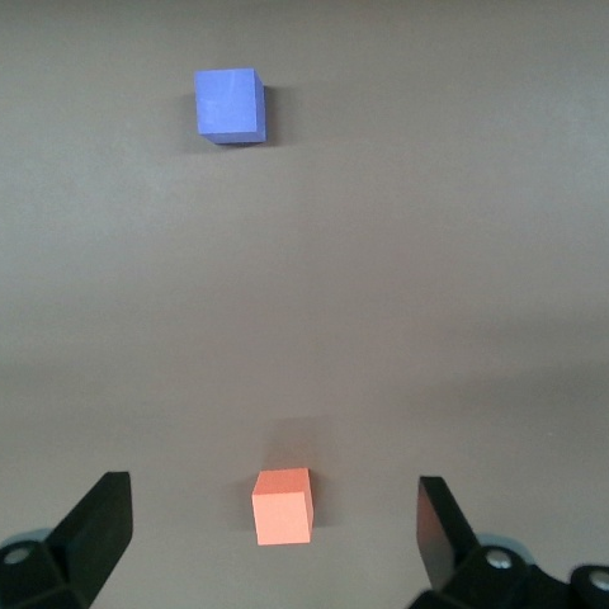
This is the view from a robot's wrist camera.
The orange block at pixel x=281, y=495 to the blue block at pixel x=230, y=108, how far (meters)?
My estimate is 0.418 m.
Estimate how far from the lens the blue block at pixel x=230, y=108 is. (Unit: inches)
19.0 in from the camera.
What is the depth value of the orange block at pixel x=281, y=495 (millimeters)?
Roughly 554 mm.
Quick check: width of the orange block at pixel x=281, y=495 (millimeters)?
Probably around 65 mm.
